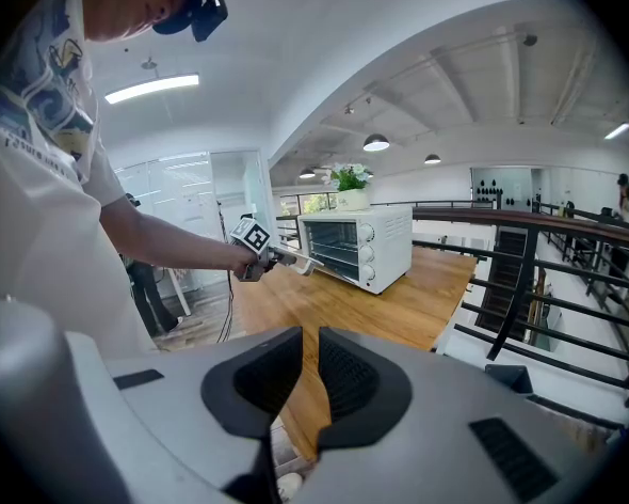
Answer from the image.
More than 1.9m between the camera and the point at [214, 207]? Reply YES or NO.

YES

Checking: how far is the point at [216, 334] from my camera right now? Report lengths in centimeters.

146.6

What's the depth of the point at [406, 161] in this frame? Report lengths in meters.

4.604

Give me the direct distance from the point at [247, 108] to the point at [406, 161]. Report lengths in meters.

5.021

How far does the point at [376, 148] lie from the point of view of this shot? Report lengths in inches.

115.4

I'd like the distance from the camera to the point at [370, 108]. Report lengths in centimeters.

285.1

